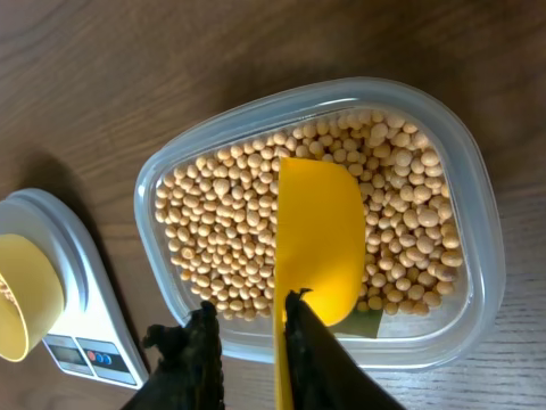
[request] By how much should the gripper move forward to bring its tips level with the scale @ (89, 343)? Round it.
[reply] approx. 0.21 metres
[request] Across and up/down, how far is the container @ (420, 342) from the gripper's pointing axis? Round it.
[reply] 0.07 metres right, 0.04 metres down
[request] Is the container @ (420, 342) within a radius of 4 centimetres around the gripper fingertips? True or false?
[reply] false
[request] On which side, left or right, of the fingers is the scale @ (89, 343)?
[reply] left
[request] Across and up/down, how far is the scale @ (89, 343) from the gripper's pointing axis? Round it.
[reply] 0.16 metres left, 0.22 metres down
